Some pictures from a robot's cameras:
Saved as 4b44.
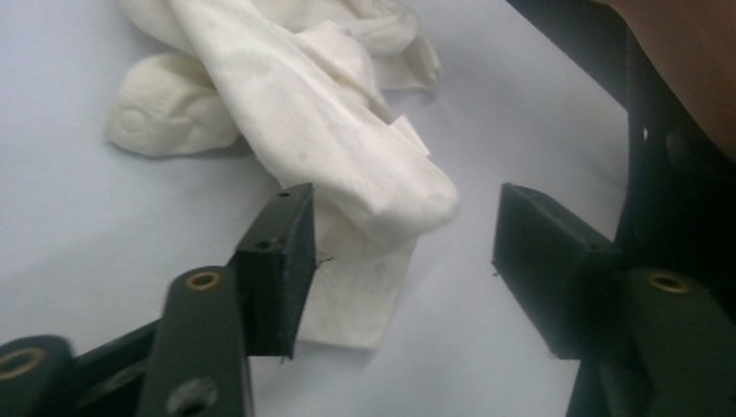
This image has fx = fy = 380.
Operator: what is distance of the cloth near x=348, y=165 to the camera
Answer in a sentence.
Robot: The cloth near x=348, y=165 appears at a camera distance of 12.7 cm.
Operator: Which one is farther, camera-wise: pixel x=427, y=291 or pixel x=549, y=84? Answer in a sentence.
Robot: Of pixel x=427, y=291 and pixel x=549, y=84, the one with the larger depth is pixel x=549, y=84.
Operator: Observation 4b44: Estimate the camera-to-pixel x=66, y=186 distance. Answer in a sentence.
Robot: Pixel x=66, y=186 has a depth from the camera of 14.7 cm.
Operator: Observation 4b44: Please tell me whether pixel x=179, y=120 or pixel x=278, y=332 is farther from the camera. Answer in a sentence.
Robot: Between pixel x=179, y=120 and pixel x=278, y=332, the more distant from the lens is pixel x=179, y=120.
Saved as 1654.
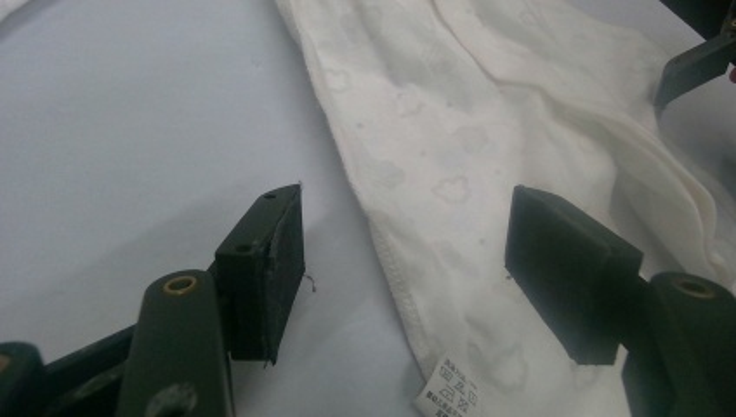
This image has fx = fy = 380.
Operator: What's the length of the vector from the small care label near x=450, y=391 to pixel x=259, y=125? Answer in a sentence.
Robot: The real-world distance between the small care label near x=450, y=391 and pixel x=259, y=125 is approximately 11.0 cm.
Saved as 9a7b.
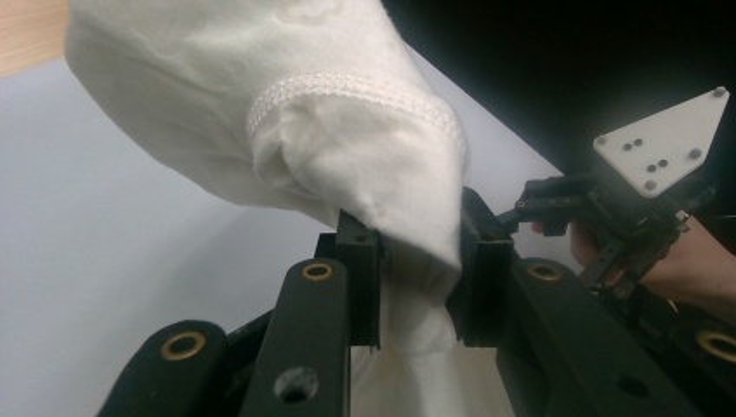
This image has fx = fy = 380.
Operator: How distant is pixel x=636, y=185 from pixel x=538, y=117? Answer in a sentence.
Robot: The real-world distance between pixel x=538, y=117 and pixel x=636, y=185 is approximately 27.3 cm.
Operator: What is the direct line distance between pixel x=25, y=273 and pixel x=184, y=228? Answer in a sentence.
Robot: The straight-line distance between pixel x=25, y=273 and pixel x=184, y=228 is 8.6 cm.
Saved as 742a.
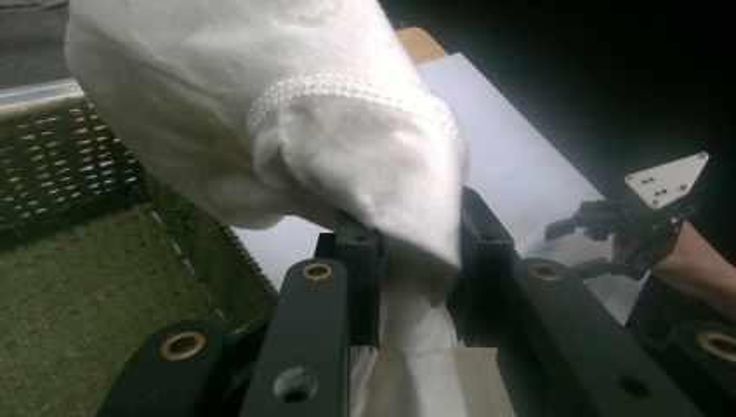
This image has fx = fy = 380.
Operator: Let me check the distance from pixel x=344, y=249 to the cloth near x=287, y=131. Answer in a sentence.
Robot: From pixel x=344, y=249 to the cloth near x=287, y=131 it is 3.3 cm.
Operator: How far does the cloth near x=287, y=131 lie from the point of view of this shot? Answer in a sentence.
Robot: The depth of the cloth near x=287, y=131 is 9.1 cm.
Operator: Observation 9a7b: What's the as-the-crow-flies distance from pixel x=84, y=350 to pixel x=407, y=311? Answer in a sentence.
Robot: The segment joining pixel x=84, y=350 and pixel x=407, y=311 has a length of 20.8 cm.
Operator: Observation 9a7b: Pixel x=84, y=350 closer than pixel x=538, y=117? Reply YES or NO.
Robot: YES.
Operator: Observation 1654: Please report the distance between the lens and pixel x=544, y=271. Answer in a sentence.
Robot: From where the picture was taken, pixel x=544, y=271 is about 8.5 cm away.
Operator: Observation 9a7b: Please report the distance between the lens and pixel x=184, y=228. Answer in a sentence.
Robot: The camera sees pixel x=184, y=228 at a depth of 25.9 cm.
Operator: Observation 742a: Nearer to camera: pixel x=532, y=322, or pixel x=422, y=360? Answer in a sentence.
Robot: The nearer to the camera, of pixel x=532, y=322 and pixel x=422, y=360, is pixel x=532, y=322.
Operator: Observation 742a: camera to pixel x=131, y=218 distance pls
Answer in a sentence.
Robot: From the lens, pixel x=131, y=218 is about 32.8 cm away.
